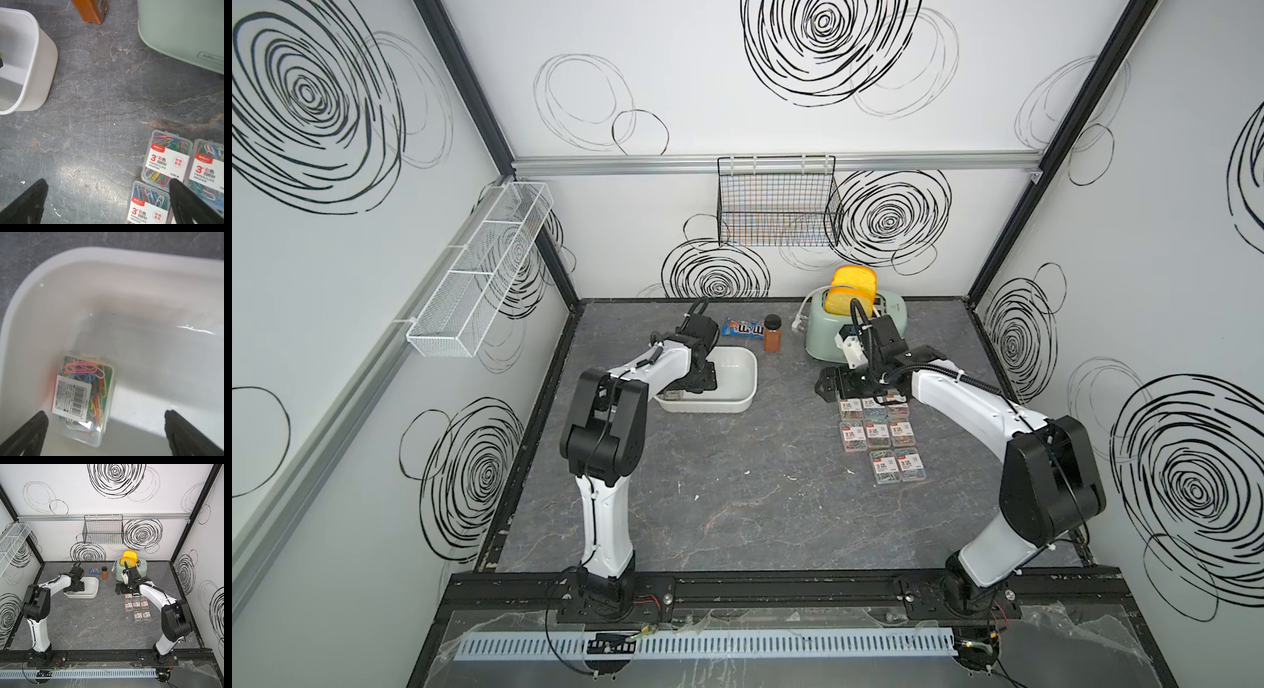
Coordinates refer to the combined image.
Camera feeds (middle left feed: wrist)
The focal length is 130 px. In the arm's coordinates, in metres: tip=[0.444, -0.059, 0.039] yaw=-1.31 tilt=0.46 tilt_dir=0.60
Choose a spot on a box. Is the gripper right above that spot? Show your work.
Box: at (9, 329)
Going straight down, the gripper lands at: (107, 410)
Error right in the image ≈ -0.050 m
Error up in the image ≈ 0.060 m
Image right, in the arm's axes = (cos(yaw), sin(yaw)) = (cos(-1.31), sin(-1.31)) = (0.258, -0.966)
Image up, in the arm's axes = (-sin(yaw), cos(yaw)) = (0.966, 0.258)
Move = error right × image right + error up × image up = -0.050 × (0.258, -0.966) + 0.060 × (0.966, 0.258) = (0.045, 0.064) m
New position = tip + move = (0.444, -0.059) + (0.045, 0.064) = (0.489, 0.005) m
Distance to move = √(0.045² + 0.064²) = 0.078 m
Lined up (within 0.02 m)? 0.078 ≥ 0.02, so no
